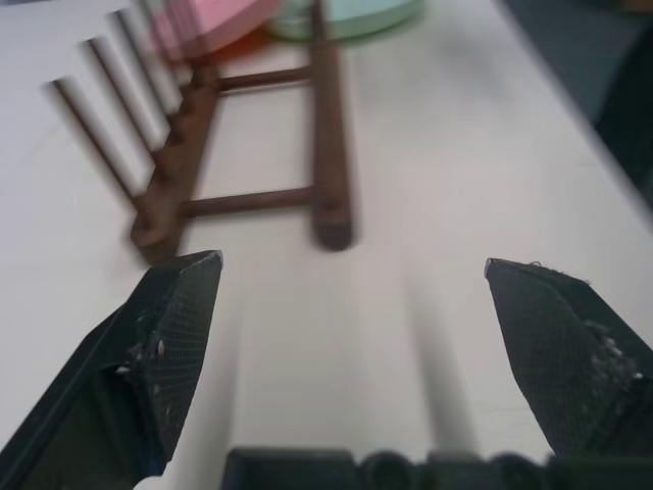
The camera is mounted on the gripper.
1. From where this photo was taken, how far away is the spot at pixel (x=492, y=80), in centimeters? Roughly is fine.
28 cm
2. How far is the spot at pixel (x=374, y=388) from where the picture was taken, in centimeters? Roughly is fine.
15 cm
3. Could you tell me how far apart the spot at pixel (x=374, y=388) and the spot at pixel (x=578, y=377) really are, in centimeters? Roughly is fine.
9 cm
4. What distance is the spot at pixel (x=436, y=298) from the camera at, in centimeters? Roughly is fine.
18 cm
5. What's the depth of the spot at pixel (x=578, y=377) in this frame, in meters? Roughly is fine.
0.07 m
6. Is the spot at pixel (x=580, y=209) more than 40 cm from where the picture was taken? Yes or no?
no
